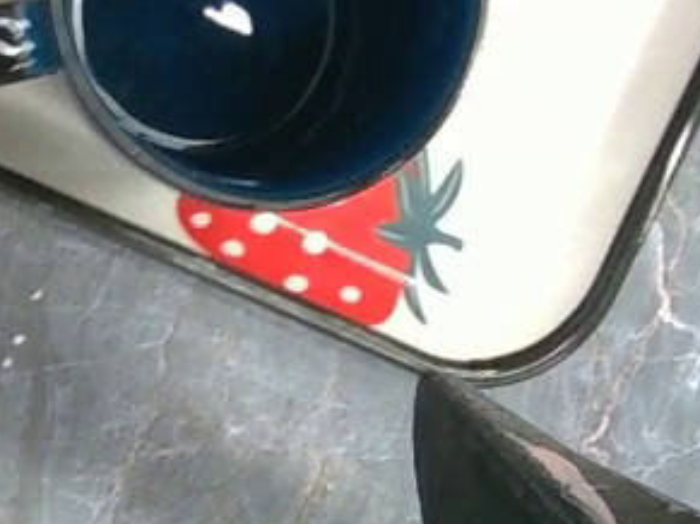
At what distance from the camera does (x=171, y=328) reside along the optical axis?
0.298 metres

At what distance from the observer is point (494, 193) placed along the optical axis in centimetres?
31.8

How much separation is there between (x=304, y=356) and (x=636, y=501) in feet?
0.701

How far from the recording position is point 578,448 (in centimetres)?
34.7

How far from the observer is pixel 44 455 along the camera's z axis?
291mm

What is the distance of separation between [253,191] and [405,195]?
0.101 metres

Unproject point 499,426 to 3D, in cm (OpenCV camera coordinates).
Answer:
(1.6, 1.9, 12.1)

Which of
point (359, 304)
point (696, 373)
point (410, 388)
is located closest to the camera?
point (359, 304)

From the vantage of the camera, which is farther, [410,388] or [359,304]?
[410,388]

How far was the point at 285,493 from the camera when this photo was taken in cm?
31.7

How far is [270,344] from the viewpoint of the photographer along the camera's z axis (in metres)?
0.309

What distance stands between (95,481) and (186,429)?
0.031 meters

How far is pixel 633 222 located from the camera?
32.9 centimetres

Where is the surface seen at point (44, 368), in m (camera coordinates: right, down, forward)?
(-0.088, 0.031, 0.287)

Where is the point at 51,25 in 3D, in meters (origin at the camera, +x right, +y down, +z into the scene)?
(-0.057, -0.045, 0.193)

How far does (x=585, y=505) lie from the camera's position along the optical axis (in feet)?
0.328

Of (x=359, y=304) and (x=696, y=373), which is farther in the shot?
(x=696, y=373)

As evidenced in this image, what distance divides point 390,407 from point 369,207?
0.063m

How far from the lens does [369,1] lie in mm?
269

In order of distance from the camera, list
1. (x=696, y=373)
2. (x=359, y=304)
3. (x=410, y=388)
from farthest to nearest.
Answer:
(x=696, y=373) > (x=410, y=388) > (x=359, y=304)

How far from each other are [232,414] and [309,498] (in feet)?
0.122

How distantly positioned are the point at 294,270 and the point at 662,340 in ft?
0.417
